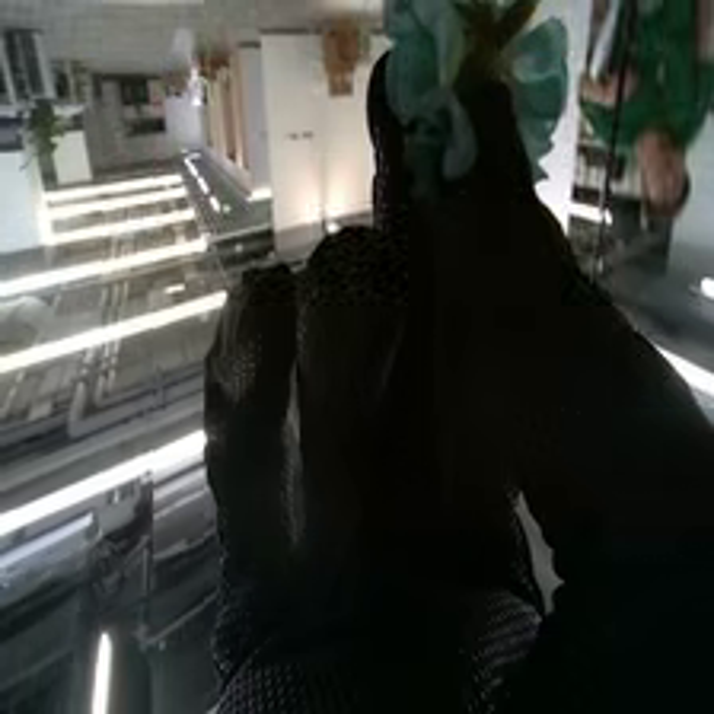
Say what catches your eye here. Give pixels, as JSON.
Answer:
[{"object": "teal flower", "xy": [428, 68]}]

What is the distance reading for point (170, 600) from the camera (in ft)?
9.413

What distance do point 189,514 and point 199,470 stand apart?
38.4cm

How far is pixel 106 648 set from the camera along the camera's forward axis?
7.509 ft

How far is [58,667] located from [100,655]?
0.613 meters

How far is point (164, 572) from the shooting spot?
3022 millimetres

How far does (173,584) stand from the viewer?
2951mm

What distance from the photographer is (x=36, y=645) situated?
8.676 feet

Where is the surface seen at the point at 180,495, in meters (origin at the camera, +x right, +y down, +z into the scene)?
(-1.762, 0.768, 3.501)

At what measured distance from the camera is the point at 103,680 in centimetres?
216.0

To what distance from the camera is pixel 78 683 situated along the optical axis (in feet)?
8.184

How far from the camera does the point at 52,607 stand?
2811 mm

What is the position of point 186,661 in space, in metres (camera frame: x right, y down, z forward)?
(-1.266, 1.249, 2.600)
